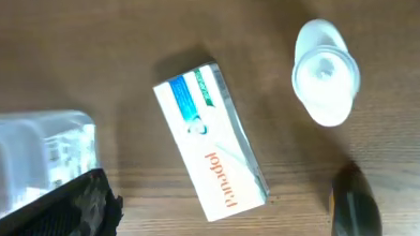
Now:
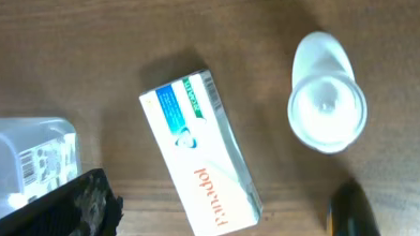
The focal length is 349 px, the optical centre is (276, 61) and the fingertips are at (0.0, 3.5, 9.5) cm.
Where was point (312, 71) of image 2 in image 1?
[312, 48]
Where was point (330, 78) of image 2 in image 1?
[327, 53]
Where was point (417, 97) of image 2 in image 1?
[409, 84]
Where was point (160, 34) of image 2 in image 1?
[171, 32]
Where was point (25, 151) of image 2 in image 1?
[50, 138]
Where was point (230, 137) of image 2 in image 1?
[238, 125]
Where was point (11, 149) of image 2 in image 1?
[38, 135]
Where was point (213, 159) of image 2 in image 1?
[223, 144]
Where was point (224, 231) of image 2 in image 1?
[234, 211]
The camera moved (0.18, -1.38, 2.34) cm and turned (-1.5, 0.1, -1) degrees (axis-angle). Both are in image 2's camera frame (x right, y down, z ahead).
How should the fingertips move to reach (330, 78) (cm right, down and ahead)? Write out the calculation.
Match in image 1: (327, 53)
Lens distortion: small
Corrected for the turn = (327, 53) rotated by (1.5, -0.1, 1) degrees = (327, 45)
Shift in y = 45 - 78 = -33 px
Pixels from centre = 45 - 61 = -16 px
Depth = (focal length * move down - pixels from centre * move ahead) / shift = (349 * (-1.38) - (-16) * 2.34) / (-33) = (-481.62 - (-37.44)) / (-33) = -444.18 / (-33) = 13.5 cm
Right of the camera = (x - centre x) * depth / focal length = (330 - 276) * 13.5 / 349 = 2.1 cm
Down from the camera = (y - centre y) * depth / focal length = (78 - 61) * 13.5 / 349 = 0.7 cm
Offset = (right, down, depth) - fingertips = (2.1, 0.7, 13.5) - (0.0, 3.5, 9.5) = (2.1, -2.8, 4.0) cm
Between the fingers? no
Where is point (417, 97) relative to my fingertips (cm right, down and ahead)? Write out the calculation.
Match in image 1: (409, 84)
Lens distortion: small
Corrected for the turn = (409, 84) rotated by (1.5, -0.1, 1) degrees = (408, 77)
Shift in y = 77 - 97 = -20 px
Pixels from centre = 77 - 61 = 16 px
Depth = (focal length * move down - pixels from centre * move ahead) / shift = (349 * (-1.38) - 16 * 2.34) / (-20) = (-481.62 - 37.44) / (-20) = -519.06 / (-20) = 26.0 cm
Right of the camera = (x - centre x) * depth / focal length = (417 - 276) * 26.0 / 349 = 10.5 cm
Down from the camera = (y - centre y) * depth / focal length = (97 - 61) * 26.0 / 349 = 2.7 cm
Offset = (right, down, depth) - fingertips = (10.5, 2.7, 26.0) - (0.0, 3.5, 9.5) = (10.5, -0.8, 16.5) cm
Between the fingers? no
